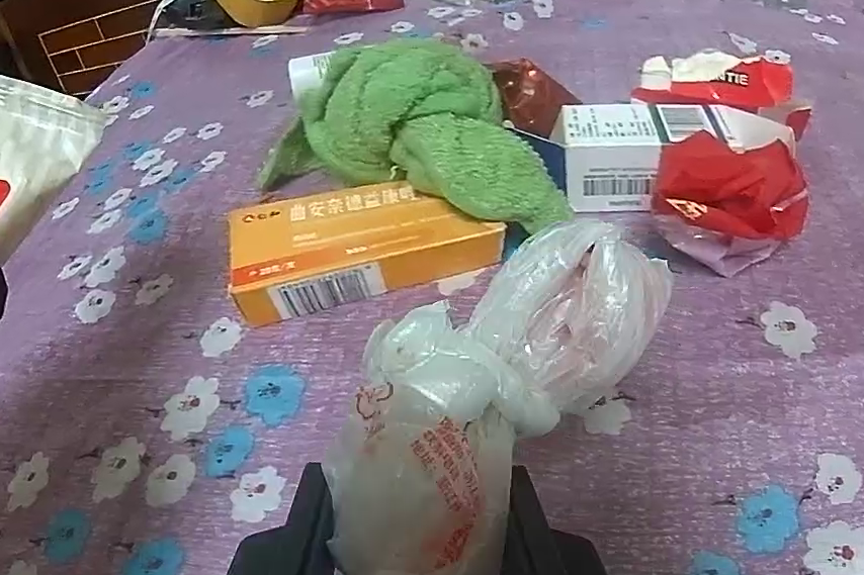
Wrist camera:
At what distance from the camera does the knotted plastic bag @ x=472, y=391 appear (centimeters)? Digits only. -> 10.5
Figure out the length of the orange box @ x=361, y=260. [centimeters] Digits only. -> 9.4
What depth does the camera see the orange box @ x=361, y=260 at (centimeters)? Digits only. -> 22.4
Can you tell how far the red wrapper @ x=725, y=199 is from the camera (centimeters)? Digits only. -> 19.2
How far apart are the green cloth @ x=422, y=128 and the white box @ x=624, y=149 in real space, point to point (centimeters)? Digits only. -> 8.2
